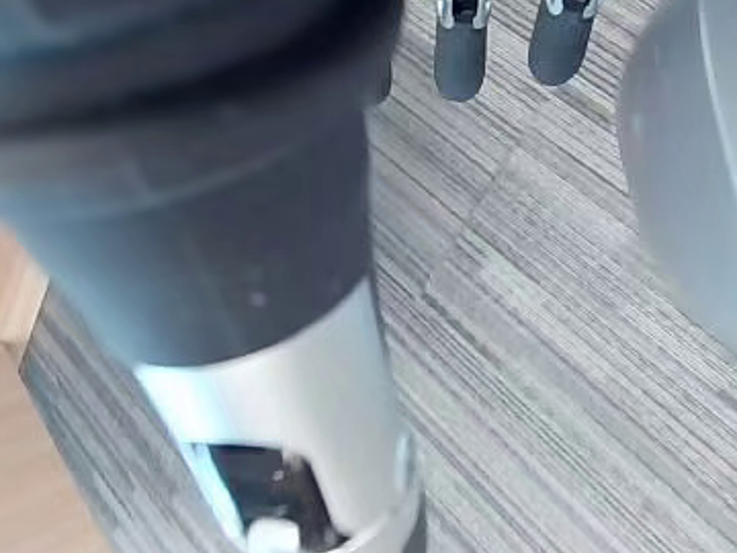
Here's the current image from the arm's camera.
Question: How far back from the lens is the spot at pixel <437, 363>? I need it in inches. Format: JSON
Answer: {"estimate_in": 29.1}

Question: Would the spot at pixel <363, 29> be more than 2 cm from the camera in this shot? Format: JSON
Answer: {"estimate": true}

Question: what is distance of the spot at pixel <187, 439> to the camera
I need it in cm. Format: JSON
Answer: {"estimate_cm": 6.5}

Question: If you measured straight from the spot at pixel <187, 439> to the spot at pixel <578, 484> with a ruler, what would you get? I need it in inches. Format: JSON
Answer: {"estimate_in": 26.3}

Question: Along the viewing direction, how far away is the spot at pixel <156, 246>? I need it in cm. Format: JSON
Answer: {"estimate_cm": 4.9}

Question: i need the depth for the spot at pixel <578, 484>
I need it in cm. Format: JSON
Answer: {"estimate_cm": 65.9}

